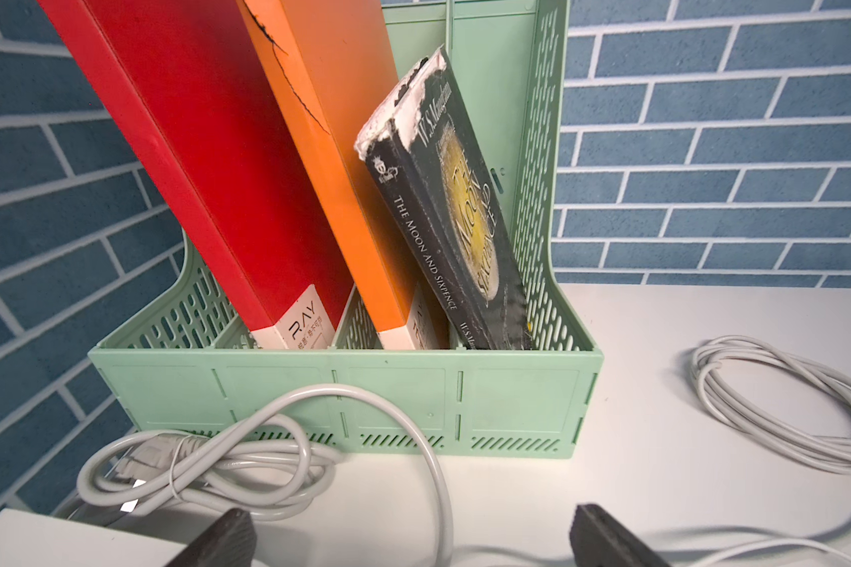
Gripper vs the power strip at (45, 556) in the camera picture: move up or move down to point straight at it? down
Distance the end effector must still advance to come level with the power strip at (45, 556)? 2.7 cm
Estimate how far the power strip at (45, 556) sits to the left or right of the gripper tips. 16.8 cm to the left
